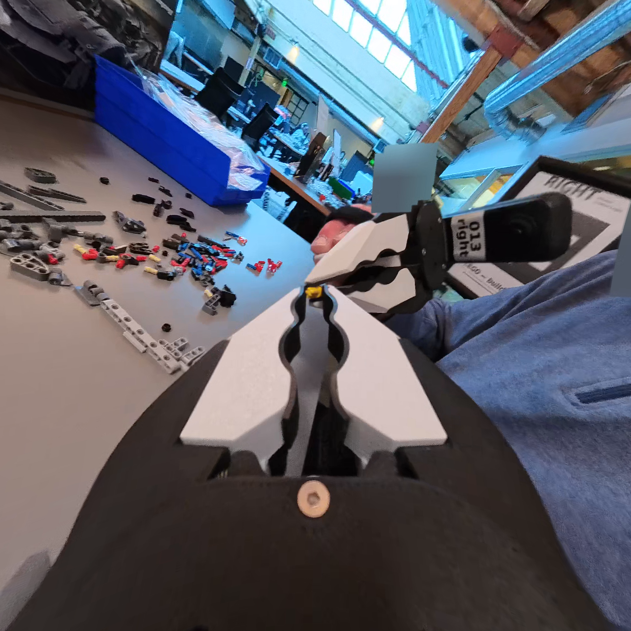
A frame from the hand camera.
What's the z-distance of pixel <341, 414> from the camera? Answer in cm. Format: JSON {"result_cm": 7.0}
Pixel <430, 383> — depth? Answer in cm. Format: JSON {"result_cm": 7.8}
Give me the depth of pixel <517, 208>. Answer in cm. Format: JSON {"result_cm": 18.3}
